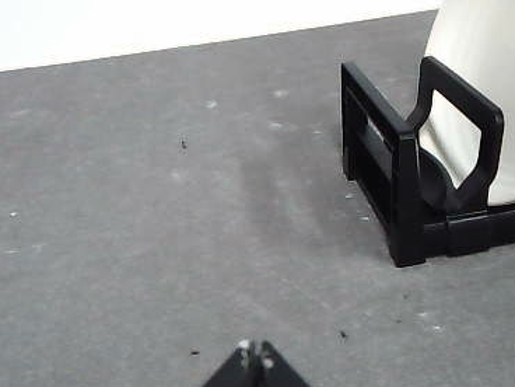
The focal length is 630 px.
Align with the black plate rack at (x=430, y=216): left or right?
right
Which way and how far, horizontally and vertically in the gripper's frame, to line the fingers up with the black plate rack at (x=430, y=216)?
right 0.096 m, down 0.041 m
